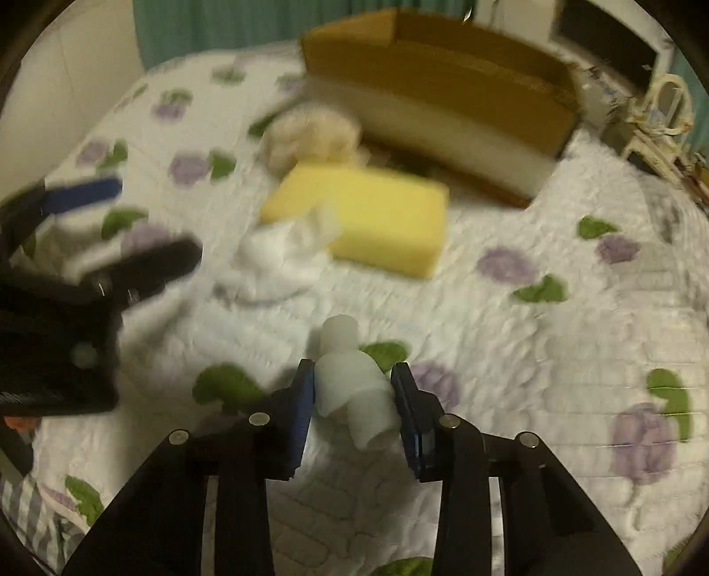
**Question:** please estimate depth for pixel column 167, row 236
**Answer:** About 17.5 centimeters

**Question:** For this image, determine the depth of pixel column 273, row 179.
**Answer:** About 21.1 centimeters

**Question:** Depth to pixel column 483, row 169, please.
**Answer:** About 17.7 centimeters

**Question:** How do pixel column 508, row 108 and pixel column 182, row 277 compare, which is closer to the camera?
**Answer:** Pixel column 182, row 277

**Question:** I want to know how far pixel column 483, row 169 is from pixel column 368, row 329.
**Answer:** About 15.2 centimeters

**Question:** Let me know the depth of pixel column 368, row 329.
**Answer:** About 14.5 centimeters

**Question:** Pixel column 181, row 304 is how far from the camera?
**Answer:** About 15.2 centimeters

